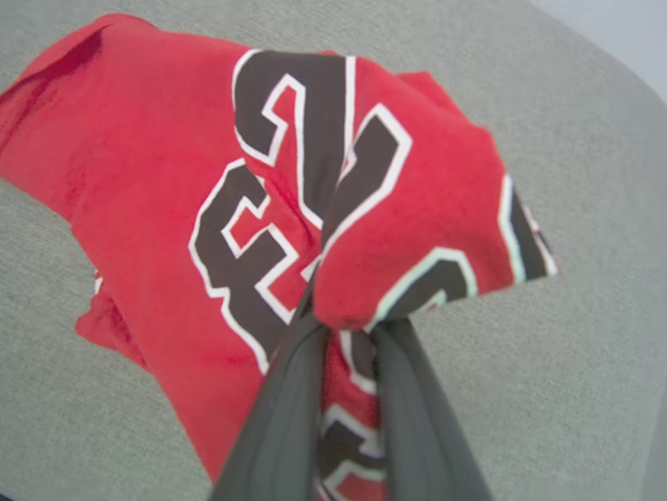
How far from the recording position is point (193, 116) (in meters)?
0.140

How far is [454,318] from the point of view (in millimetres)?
206

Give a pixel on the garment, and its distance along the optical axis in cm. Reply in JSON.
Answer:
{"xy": [167, 181], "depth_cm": 14.9}

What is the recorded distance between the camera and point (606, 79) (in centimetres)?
29.2

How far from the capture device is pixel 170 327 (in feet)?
0.407

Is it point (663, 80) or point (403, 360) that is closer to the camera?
point (403, 360)

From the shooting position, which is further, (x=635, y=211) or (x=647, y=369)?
(x=635, y=211)

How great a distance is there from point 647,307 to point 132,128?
1.176 feet

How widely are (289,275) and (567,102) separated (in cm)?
29.5

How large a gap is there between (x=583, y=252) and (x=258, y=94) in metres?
0.248

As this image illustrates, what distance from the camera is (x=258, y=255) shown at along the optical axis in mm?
110

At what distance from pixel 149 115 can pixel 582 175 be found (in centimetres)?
29.4

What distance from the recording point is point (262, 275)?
0.107 metres

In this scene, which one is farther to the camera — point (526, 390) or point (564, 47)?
point (564, 47)

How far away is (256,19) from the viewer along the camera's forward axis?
0.219 meters

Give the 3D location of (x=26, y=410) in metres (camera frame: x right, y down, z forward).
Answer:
(-0.158, 0.083, 0.173)

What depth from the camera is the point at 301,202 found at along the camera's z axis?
0.106 metres

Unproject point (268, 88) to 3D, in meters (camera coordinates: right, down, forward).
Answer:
(-0.021, -0.052, 0.108)
